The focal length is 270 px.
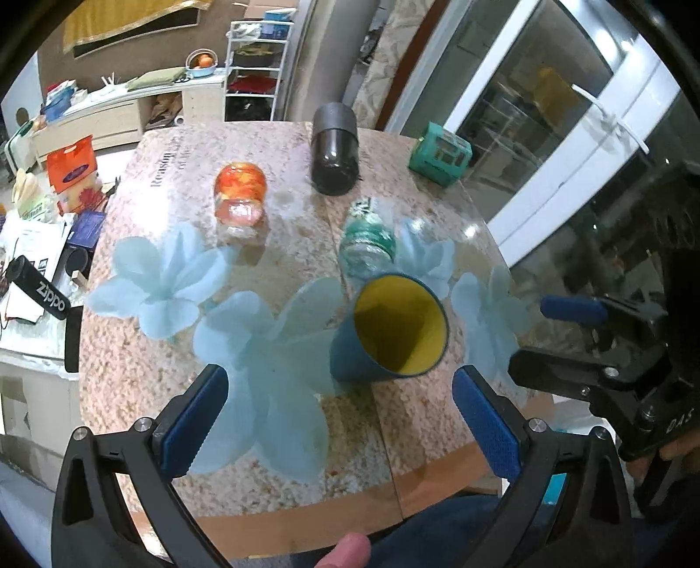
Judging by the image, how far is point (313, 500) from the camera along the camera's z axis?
19.8cm

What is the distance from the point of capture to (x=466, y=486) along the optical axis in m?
0.24

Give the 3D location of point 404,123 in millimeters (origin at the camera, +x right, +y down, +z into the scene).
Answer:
(374, -1045, 1420)

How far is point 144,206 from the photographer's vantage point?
280 mm

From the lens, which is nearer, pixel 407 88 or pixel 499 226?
pixel 499 226

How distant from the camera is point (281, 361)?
0.25m

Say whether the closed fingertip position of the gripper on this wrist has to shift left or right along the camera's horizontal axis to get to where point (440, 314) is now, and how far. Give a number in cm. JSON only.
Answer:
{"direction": "right", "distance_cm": 7.2}

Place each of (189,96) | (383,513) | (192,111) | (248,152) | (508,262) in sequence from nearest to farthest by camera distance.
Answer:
(383,513) < (248,152) < (508,262) < (189,96) < (192,111)

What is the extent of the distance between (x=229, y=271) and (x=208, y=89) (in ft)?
5.17

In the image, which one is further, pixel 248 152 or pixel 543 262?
pixel 543 262

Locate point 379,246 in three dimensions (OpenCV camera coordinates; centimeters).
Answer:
(3.5, -4.6, 27.3)

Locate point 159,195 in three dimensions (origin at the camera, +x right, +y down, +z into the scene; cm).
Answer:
(-26.0, -13.3, 29.5)

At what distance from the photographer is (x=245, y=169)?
268mm

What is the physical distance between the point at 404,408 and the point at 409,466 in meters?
0.07

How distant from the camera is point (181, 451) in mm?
63

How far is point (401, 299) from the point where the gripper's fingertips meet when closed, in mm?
96

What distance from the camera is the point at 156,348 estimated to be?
21.8 cm

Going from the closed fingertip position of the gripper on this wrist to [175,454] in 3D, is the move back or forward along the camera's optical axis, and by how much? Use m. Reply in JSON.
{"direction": "back", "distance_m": 0.072}

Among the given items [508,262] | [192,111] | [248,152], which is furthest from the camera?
[192,111]

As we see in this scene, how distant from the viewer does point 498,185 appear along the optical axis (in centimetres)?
218.8

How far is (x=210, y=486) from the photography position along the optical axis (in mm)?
177

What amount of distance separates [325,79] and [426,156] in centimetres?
126.6

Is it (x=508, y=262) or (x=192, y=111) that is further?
(x=192, y=111)

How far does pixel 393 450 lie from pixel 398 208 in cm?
34.2

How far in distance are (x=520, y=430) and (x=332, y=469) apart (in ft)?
0.70

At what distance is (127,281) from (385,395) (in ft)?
1.05

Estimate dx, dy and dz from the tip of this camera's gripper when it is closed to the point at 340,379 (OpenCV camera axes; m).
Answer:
(-0.004, 0.055, 0.131)
